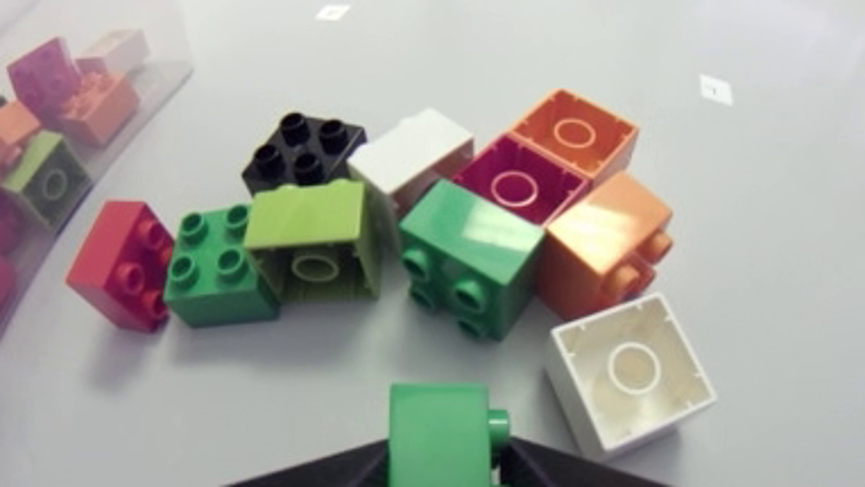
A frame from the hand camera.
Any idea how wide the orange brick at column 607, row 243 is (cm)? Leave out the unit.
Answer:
2.7
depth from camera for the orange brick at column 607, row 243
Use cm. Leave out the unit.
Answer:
12.0
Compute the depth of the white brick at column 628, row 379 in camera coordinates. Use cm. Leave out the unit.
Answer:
11.5
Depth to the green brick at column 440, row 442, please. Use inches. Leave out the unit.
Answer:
3.8
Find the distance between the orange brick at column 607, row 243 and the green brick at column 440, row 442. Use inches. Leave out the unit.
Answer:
2.5
